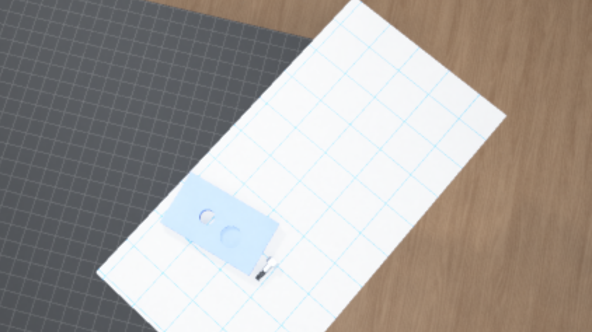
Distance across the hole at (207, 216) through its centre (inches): 0.9 inches
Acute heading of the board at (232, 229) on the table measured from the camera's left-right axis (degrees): 30°
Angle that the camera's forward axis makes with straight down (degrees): 14°
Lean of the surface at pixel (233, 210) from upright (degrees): 90°
